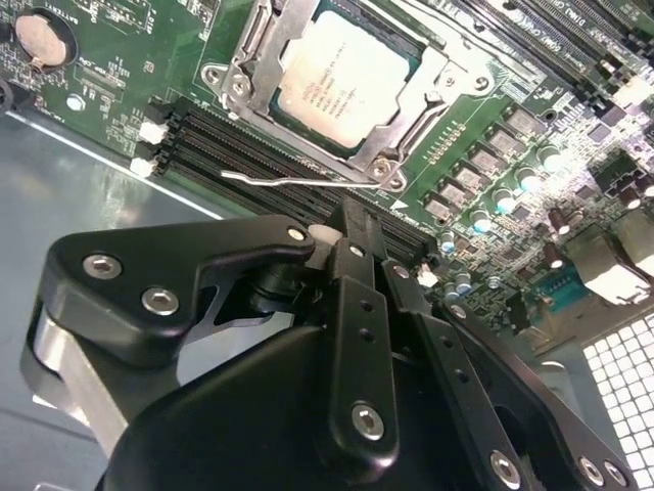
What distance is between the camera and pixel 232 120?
0.182 meters

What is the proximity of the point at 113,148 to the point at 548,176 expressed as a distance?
209mm

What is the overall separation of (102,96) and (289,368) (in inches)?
6.72

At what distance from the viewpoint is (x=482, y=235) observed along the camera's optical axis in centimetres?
20.8

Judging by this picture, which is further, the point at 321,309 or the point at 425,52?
the point at 425,52

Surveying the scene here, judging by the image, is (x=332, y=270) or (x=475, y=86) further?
(x=475, y=86)

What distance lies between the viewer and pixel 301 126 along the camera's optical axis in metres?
0.176

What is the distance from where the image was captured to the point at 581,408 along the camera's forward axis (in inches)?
7.23

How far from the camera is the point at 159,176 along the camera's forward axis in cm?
20.6

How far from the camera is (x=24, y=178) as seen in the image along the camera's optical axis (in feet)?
0.561

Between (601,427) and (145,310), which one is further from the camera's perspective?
(601,427)

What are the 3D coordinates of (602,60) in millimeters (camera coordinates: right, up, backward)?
(101, 66, -145)

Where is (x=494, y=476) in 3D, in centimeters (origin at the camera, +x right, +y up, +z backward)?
(2.7, -3.7, -6.3)

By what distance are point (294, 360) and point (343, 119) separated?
0.118m

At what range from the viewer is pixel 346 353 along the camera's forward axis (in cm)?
7.4

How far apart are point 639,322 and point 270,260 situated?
0.579ft

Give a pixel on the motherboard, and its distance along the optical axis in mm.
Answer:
(113, 72), 176 mm

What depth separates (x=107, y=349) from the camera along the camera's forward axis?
0.220 feet

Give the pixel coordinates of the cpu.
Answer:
[342, 83]
